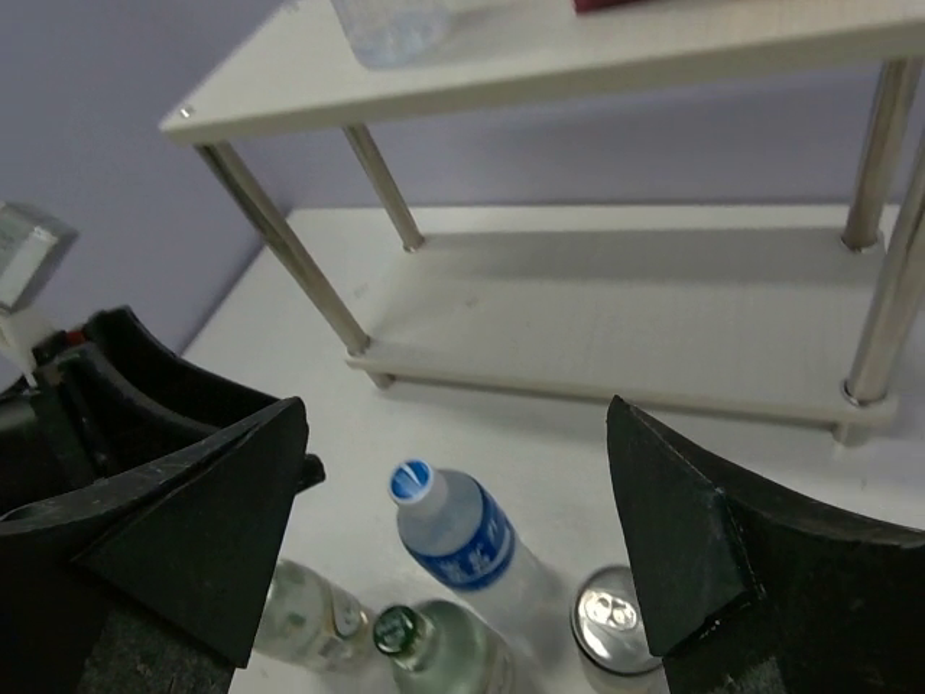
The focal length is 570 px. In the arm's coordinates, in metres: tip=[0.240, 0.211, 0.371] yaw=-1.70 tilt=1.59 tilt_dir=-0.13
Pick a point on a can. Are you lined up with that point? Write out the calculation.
Can: pixel (617, 664)
Where the gripper would land if lowered straight down: (603, 627)
Gap right in the image ≈ 0.004 m
Gap up in the image ≈ -0.018 m
Image right, in the arm's axes = (cos(yaw), sin(yaw)) = (cos(-1.70), sin(-1.70)) = (-0.129, -0.992)
Image up, in the arm's axes = (-sin(yaw), cos(yaw)) = (0.992, -0.129)
Move = gap right * image right + gap up * image up = 0.004 * (-0.129, -0.992) + (-0.018) * (0.992, -0.129) = (-0.018, -0.002) m
Goal = tip + move = (0.240, 0.211) + (-0.018, -0.002) = (0.222, 0.209) m
Length of the move = sqrt((-0.018)^2 + (-0.002)^2) = 0.018 m
Lined up (within 0.02 m)? 0.018 < 0.02, so yes
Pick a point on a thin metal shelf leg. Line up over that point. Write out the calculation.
Thin metal shelf leg: pixel (220, 155)
Where the gripper would land if lowered straight down: (603, 627)
Gap right in the image ≈ -0.216 m
Gap up in the image ≈ 0.306 m
Image right, in the arm's axes = (cos(yaw), sin(yaw)) = (cos(-1.70), sin(-1.70)) = (-0.129, -0.992)
Image up, in the arm's axes = (-sin(yaw), cos(yaw)) = (0.992, -0.129)
Move = gap right * image right + gap up * image up = -0.216 * (-0.129, -0.992) + 0.306 * (0.992, -0.129) = (0.331, 0.175) m
Goal = tip + move = (0.240, 0.211) + (0.331, 0.175) = (0.571, 0.386) m
Length of the move = sqrt(0.331^2 + 0.175^2) = 0.374 m
Already lined up (within 0.02 m)? 0.374 >= 0.02, so no
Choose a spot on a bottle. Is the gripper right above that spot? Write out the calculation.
Bottle: pixel (386, 32)
Where the gripper would land if lowered straight down: (603, 627)
Gap right in the image ≈ -0.047 m
Gap up in the image ≈ 0.272 m
Image right, in the arm's axes = (cos(yaw), sin(yaw)) = (cos(-1.70), sin(-1.70)) = (-0.129, -0.992)
Image up, in the arm's axes = (-sin(yaw), cos(yaw)) = (0.992, -0.129)
Move = gap right * image right + gap up * image up = -0.047 * (-0.129, -0.992) + 0.272 * (0.992, -0.129) = (0.276, 0.012) m
Goal = tip + move = (0.240, 0.211) + (0.276, 0.012) = (0.516, 0.223) m
Length of the move = sqrt(0.276^2 + 0.012^2) = 0.276 m
Lined up (within 0.02 m)? 0.276 >= 0.02, so no
